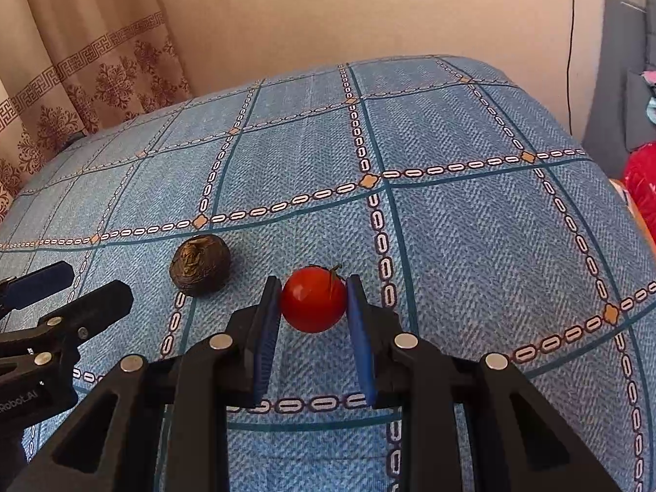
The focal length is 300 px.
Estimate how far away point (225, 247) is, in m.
0.176
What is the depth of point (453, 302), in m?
0.130
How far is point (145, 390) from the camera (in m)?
0.057
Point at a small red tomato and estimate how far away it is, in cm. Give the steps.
Location: (314, 292)
Edge pixels: (308, 332), (319, 266)
Size in pixels = √((319 − 308)² + (332 − 266)²) = 67 px
Real size ≈ 2.7 cm
Distance = focal length × real size / size in pixels = 300 × 2.7 / 67 = 12.1 cm
